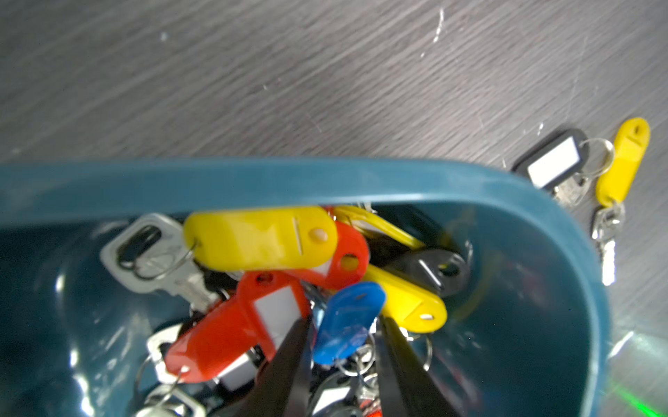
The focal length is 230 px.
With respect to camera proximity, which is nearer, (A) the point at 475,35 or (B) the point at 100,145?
(B) the point at 100,145

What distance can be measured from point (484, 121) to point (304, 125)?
0.082 m

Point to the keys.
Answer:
(260,238)

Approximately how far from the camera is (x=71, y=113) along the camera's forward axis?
0.234ft

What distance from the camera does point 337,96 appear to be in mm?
89

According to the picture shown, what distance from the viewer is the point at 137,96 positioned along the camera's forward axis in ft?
0.244

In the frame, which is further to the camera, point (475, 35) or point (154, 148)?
point (475, 35)

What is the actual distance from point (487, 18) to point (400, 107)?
5.2 cm

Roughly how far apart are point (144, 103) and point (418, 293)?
0.109 metres

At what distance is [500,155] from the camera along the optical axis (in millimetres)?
112

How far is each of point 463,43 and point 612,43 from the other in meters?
0.089

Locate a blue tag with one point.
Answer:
[347, 307]

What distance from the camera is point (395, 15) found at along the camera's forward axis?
8.9 centimetres

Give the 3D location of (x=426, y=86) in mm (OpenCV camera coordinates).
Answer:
(37, -45, 97)

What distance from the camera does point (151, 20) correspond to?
7.2 centimetres

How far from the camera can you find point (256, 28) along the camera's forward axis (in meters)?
0.079

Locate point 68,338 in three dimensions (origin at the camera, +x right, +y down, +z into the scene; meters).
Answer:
(-0.092, 0.044, 0.079)

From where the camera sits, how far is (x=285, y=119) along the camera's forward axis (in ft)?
0.283
